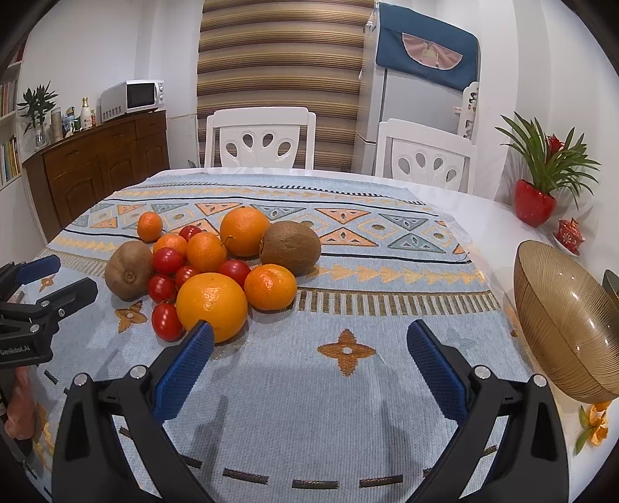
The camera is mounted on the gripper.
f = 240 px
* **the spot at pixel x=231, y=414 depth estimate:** 12.5 centimetres
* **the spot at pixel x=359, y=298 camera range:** 22.0 centimetres
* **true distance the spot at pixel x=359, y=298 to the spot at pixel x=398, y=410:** 11.2 centimetres
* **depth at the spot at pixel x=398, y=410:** 13.0 centimetres
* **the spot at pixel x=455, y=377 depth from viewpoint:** 6.3 centimetres
